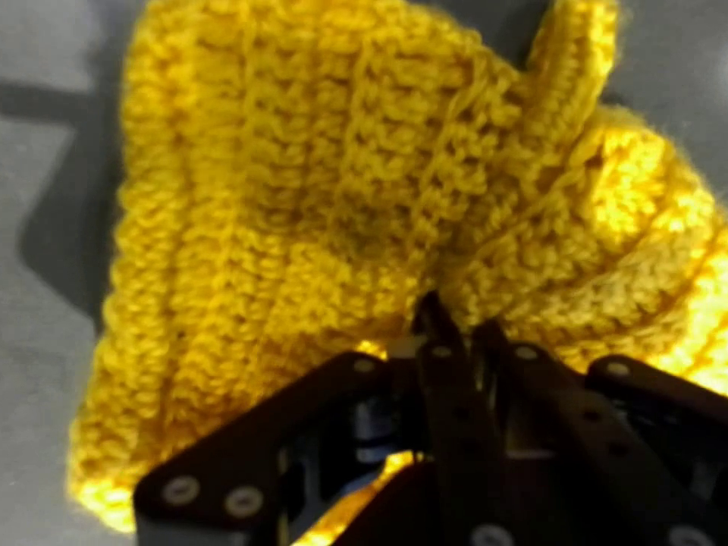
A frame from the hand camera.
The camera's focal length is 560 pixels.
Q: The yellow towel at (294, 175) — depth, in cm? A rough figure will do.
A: 14 centimetres
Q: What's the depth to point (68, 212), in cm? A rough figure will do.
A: 15 centimetres
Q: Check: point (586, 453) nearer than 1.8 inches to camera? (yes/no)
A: no
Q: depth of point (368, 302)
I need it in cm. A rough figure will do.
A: 15 centimetres
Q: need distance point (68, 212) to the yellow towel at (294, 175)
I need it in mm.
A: 62 millimetres
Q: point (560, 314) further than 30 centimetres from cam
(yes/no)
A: no
